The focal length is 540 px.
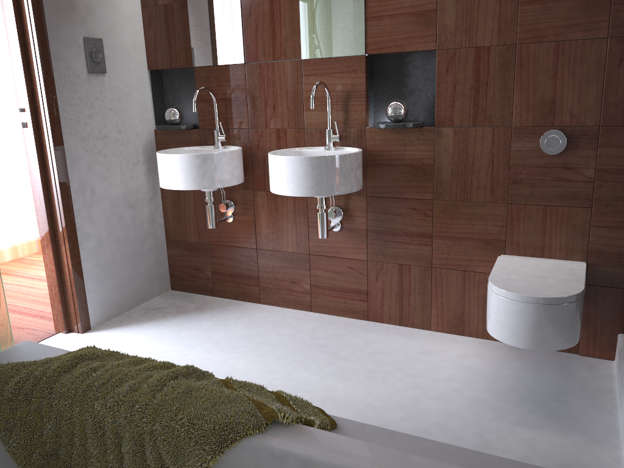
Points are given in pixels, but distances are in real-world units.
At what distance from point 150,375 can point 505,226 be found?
165cm

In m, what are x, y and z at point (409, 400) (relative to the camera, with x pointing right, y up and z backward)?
(0.36, -0.62, -2.00)

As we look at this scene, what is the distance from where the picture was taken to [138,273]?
3.00 metres

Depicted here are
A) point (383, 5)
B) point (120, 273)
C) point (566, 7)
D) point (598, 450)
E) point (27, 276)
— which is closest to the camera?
point (598, 450)

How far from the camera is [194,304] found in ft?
9.90

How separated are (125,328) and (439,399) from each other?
1.60 metres

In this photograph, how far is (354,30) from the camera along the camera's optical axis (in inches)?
93.9

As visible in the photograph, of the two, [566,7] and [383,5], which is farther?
[383,5]

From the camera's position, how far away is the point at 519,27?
82.6 inches

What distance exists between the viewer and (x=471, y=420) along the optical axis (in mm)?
1863

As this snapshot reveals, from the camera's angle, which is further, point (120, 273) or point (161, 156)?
point (120, 273)

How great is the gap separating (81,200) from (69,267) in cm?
33

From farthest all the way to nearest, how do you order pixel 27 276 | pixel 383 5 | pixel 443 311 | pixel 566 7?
1. pixel 27 276
2. pixel 443 311
3. pixel 383 5
4. pixel 566 7

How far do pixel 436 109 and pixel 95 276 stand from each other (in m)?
1.84

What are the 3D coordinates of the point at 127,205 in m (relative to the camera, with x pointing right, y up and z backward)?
(-0.99, 0.15, -2.89)

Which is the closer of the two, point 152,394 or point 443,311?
point 152,394

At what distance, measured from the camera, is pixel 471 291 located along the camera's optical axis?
2.44m

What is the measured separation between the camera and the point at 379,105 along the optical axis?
2.54 metres

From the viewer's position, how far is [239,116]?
2.76 metres

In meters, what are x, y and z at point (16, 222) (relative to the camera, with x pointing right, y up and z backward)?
(-2.20, 0.09, -4.03)

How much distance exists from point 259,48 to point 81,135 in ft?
3.12

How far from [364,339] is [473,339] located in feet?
1.63

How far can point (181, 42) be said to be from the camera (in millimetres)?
2805
